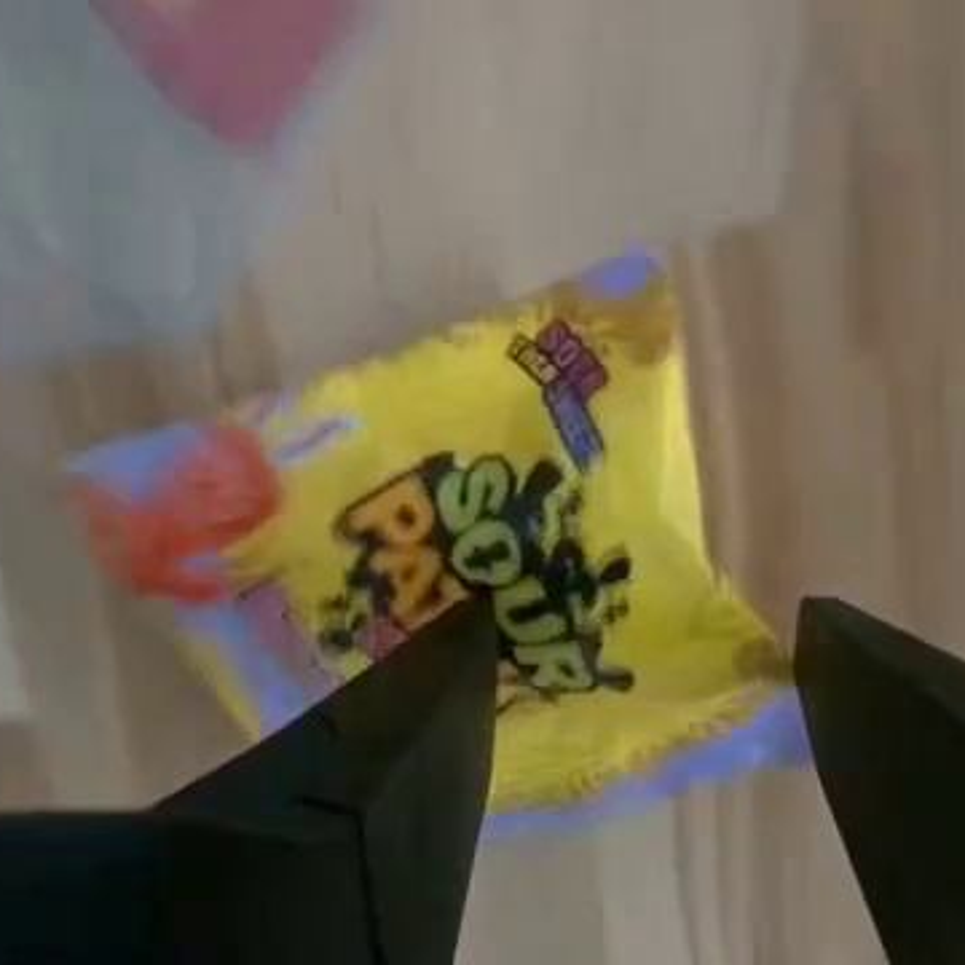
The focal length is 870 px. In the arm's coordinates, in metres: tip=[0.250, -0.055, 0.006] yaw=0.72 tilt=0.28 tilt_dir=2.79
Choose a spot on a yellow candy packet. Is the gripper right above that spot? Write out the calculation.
Yellow candy packet: at (467, 580)
Where the gripper would land: (661, 622)
Offset right in the image ≈ -0.024 m
Offset up in the image ≈ 0.005 m
Image right, in the arm's axes = (cos(yaw), sin(yaw)) = (cos(0.72), sin(0.72)) = (0.752, 0.659)
Image up, in the arm's axes = (-sin(yaw), cos(yaw)) = (-0.659, 0.752)
Move = offset right × image right + offset up × image up = -0.024 × (0.752, 0.659) + 0.005 × (-0.659, 0.752) = (-0.021, -0.012) m
Target = tip + move = (0.250, -0.055) + (-0.021, -0.012) = (0.229, -0.067) m
Length of the move = √((-0.021)² + (-0.012)²) = 0.024 m
Lined up (within 0.02 m)? 0.024 ≥ 0.02, so no
